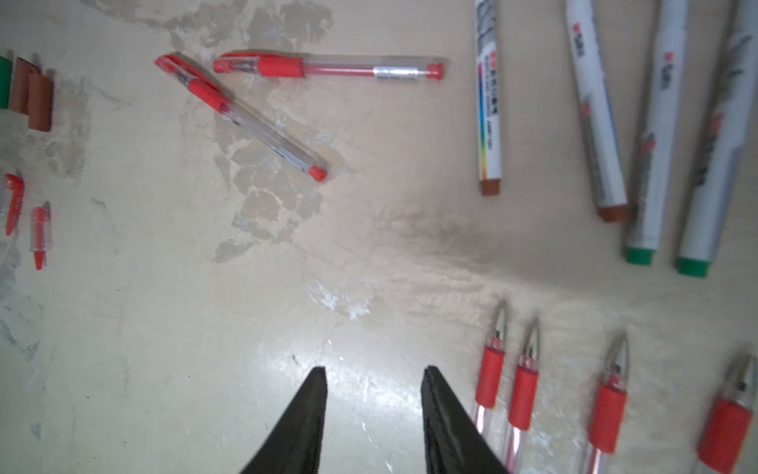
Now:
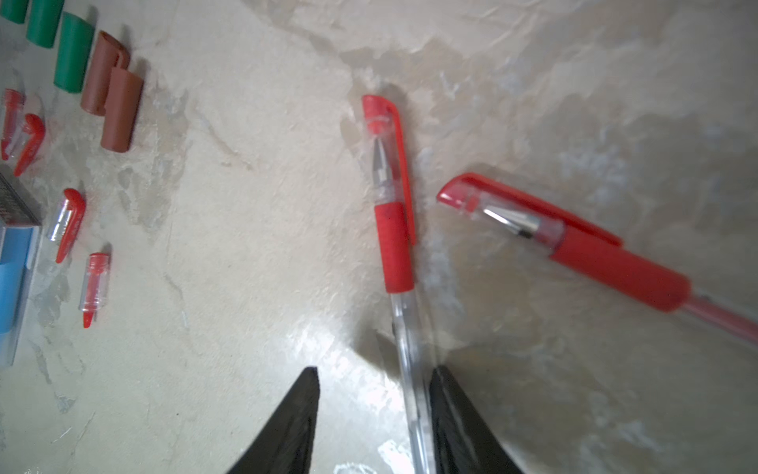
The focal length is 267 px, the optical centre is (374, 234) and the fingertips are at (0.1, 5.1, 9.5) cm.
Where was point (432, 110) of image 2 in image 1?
[209, 35]
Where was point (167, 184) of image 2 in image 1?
[81, 139]
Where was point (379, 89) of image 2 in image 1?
[184, 34]
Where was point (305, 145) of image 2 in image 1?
[156, 78]
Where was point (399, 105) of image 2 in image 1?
[194, 38]
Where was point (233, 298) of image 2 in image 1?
[137, 187]
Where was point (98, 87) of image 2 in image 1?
[21, 93]
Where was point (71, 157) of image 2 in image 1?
[6, 156]
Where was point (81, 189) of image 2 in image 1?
[18, 174]
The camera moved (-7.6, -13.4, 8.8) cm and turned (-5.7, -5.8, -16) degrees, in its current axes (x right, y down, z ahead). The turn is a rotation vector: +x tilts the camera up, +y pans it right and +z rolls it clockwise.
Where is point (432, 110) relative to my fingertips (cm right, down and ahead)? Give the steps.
Match in image 1: (209, 35)
Lens distortion: small, but non-square pixels can throw off triangulation
Depth ≈ 9.6 cm
Right of the camera ≈ 2.1 cm
Down from the camera ≈ -4.2 cm
From the fingertips = (right, down, depth) − fingertips = (2.1, -4.2, 9.6) − (0.1, 5.1, 9.5) = (2.0, -9.3, 0.1) cm
Between the fingers? no
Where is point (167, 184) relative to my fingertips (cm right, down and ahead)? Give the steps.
Match in image 1: (81, 139)
Lens distortion: small
With the camera's turn undone = (81, 139) rotated by (5.7, 5.8, 16) degrees = (159, 47)
Parallax in y = 47 − 184 = -137 px
Pixels from centre = 47 − 234 = -187 px
Depth = (focal length × move down − pixels from centre × move ahead) / parallax = (267 × (-13.4) − (-187) × 8.8) / (-137) = (-3577.8 − (-1645.6)) / (-137) = -1932.2 / (-137) = 14.1 cm
Right of the camera ≈ -11.0 cm
Down from the camera ≈ -2.5 cm
From the fingertips = (right, down, depth) − fingertips = (-11.0, -2.5, 14.1) − (0.1, 5.1, 9.5) = (-11.1, -7.6, 4.6) cm
Between the fingers? no
